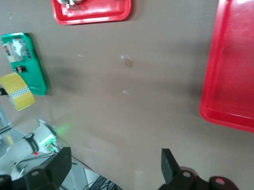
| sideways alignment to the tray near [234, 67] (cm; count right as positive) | +27.0 |
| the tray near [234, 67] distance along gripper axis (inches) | 8.5 |
